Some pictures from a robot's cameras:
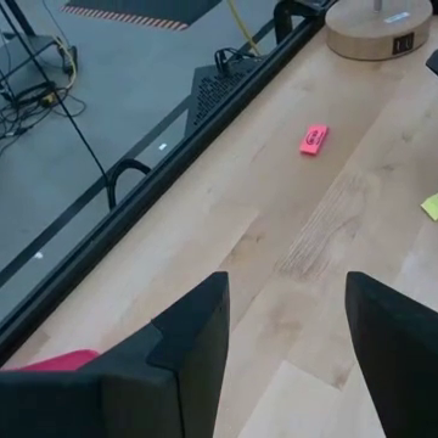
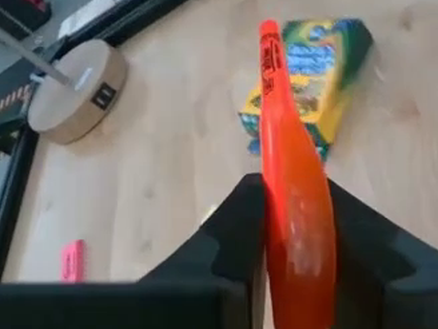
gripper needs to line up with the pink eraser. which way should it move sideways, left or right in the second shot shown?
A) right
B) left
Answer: B
